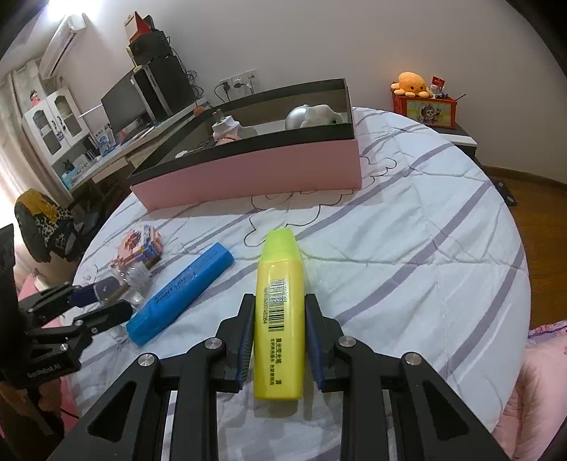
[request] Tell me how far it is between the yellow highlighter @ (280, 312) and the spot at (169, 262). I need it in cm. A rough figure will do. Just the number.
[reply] 13
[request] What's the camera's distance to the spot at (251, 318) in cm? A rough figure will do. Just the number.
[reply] 10
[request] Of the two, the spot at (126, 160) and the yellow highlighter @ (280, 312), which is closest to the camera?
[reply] yellow highlighter @ (280, 312)
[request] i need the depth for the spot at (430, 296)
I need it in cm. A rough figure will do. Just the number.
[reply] 10
